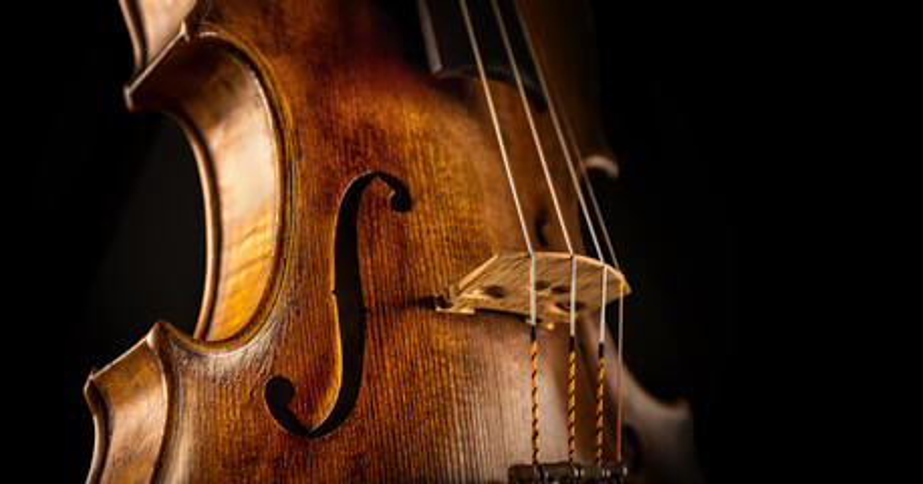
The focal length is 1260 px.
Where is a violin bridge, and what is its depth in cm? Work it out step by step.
Pixel: (549, 287)
Opposite edges: (436, 299), (625, 283)
Size in pixels = sqrt((625 - 436)^2 + (299 - 283)^2) = 190 px
Real size: about 4.3 cm
Distance from the camera = focal length * real size / size in pixels = 1260 * 4.3 / 190 = 28.5 cm
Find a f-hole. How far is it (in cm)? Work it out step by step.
Pixel: (343, 313)
Opposite edges: (305, 436), (381, 172)
Size in pixels = sqrt((381 - 305)^2 + (436 - 172)^2) = 275 px
Real size: about 6.0 cm
Distance from the camera = focal length * real size / size in pixels = 1260 * 6.0 / 275 = 27.5 cm
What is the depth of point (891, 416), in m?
0.384
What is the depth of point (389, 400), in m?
0.270
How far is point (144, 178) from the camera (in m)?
0.416
